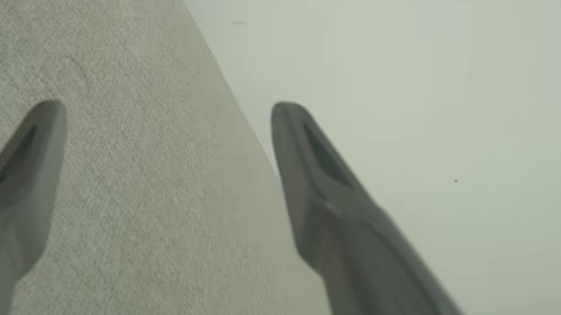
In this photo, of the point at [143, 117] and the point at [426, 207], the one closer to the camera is the point at [143, 117].
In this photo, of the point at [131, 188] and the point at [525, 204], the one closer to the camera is the point at [131, 188].
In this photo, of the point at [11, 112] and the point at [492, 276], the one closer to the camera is the point at [11, 112].
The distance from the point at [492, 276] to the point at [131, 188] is 924 millimetres.
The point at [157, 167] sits 281 millimetres from the camera.
